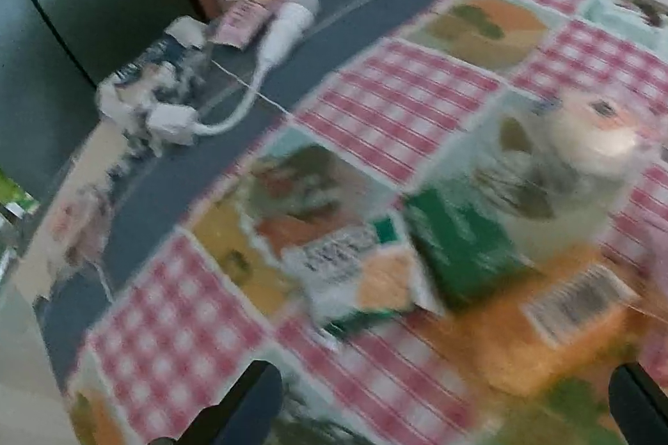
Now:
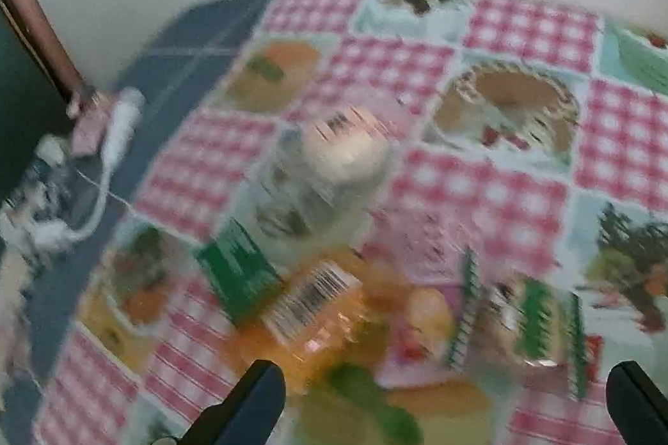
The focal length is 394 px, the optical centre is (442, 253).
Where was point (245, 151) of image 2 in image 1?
[458, 99]
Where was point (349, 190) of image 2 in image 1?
[590, 184]
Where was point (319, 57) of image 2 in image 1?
[544, 30]
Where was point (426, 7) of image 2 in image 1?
[657, 21]
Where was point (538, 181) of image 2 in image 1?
out of view
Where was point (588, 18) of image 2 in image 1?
out of view
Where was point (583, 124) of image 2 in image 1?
out of view
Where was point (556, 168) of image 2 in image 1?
out of view
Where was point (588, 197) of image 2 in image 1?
out of view
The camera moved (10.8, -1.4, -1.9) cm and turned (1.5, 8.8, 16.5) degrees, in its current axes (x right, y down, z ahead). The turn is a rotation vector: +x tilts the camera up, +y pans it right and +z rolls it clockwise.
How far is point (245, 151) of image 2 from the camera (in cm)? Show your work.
In image 1: (458, 99)
Lens distortion: too large to triangulate
Estimated depth ≈ 30.2 cm
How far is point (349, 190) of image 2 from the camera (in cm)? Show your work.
In image 1: (590, 184)
Lens distortion: too large to triangulate
Estimated depth ≈ 27.3 cm
